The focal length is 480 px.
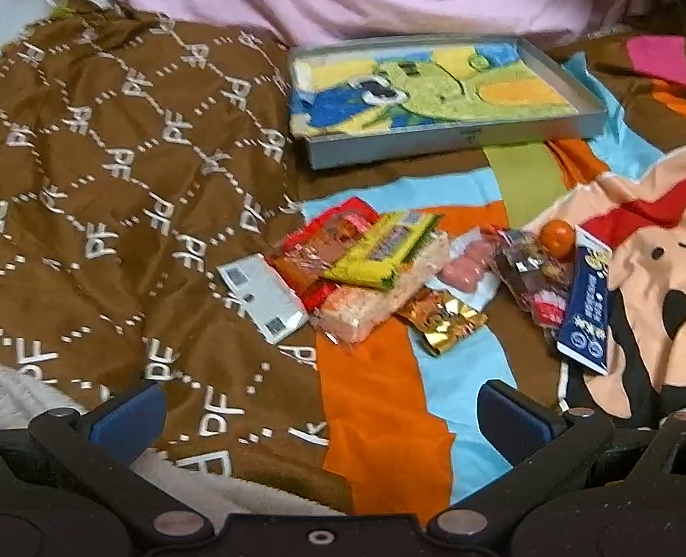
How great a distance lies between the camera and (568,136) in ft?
1.60

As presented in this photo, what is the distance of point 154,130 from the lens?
0.43 meters

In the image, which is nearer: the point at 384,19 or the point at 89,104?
the point at 89,104

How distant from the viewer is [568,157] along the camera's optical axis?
48.1cm

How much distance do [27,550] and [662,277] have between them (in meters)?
0.44

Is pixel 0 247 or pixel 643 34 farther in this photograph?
pixel 643 34

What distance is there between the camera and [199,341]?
1.035ft

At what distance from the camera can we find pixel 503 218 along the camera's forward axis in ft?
1.46

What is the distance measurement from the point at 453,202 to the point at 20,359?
0.38m

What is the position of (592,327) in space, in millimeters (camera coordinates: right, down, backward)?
(184, 37, -321)

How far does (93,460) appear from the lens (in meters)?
0.07

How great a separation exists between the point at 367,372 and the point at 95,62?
1.352 feet

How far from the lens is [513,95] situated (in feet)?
1.83

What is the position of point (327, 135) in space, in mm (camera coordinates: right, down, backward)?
(-14, -138, -453)

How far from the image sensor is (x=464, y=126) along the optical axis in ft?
1.50

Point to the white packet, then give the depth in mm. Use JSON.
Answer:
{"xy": [261, 298], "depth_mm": 350}

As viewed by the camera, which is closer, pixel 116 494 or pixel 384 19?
pixel 116 494

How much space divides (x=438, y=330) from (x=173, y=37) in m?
0.41
